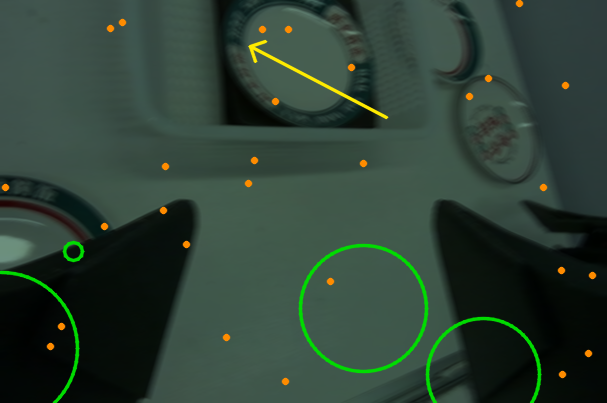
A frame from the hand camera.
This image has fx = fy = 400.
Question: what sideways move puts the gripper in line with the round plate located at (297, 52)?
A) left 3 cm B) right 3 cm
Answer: A

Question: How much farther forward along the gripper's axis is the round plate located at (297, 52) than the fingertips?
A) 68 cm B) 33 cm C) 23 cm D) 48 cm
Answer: B

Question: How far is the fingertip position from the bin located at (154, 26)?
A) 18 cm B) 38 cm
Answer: B

